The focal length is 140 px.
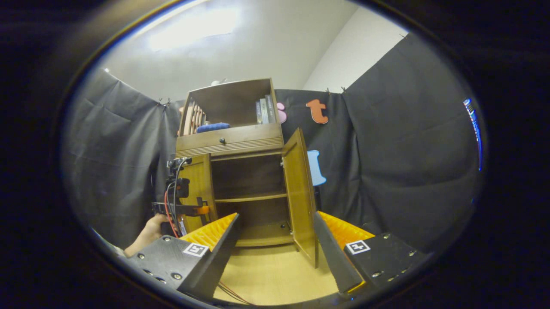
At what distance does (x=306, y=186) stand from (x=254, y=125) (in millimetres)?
437

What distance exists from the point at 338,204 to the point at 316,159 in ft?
1.576

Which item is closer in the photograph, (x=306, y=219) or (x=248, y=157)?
(x=306, y=219)

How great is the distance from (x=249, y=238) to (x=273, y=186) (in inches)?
17.46

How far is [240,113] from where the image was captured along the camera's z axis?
1086 millimetres

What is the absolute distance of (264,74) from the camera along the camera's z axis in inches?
82.48

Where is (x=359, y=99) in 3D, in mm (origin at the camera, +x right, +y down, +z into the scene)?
(806, -638, 1031)

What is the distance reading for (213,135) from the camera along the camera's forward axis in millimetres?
622

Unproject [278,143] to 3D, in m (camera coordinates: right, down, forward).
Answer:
(0.015, -0.079, 0.642)

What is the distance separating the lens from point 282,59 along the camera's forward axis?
70.21 inches

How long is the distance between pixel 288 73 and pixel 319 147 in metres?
2.049

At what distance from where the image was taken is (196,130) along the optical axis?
2.900ft

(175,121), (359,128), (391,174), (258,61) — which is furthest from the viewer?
(258,61)

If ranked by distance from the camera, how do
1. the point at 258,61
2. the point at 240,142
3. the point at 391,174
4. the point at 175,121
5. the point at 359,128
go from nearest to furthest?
1. the point at 240,142
2. the point at 391,174
3. the point at 175,121
4. the point at 359,128
5. the point at 258,61

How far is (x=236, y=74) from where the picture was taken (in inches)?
75.88

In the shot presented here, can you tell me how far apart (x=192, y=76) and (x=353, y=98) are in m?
2.420

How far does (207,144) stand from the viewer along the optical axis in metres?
0.608

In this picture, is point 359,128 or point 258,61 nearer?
point 359,128

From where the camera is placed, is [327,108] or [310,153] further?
[327,108]

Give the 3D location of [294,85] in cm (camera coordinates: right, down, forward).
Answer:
(40.7, -175.4, 253.3)

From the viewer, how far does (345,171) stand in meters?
1.061

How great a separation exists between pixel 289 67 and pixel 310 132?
1.873 metres

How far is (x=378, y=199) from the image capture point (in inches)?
33.23
